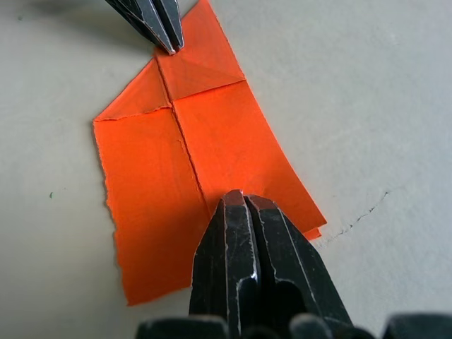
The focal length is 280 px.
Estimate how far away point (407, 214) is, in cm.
11.0
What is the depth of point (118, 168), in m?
0.11
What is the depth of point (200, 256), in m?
0.07
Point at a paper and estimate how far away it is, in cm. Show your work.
Location: (184, 138)
Edge pixels: (107, 199), (263, 116)
Size in the image = sqrt((263 - 107)**2 + (199 - 116)**2) = 177 px
Actual size ~ 7.4 cm
Distance = focal length * actual size / size in the image = 280 * 7.4 / 177 = 11.7 cm
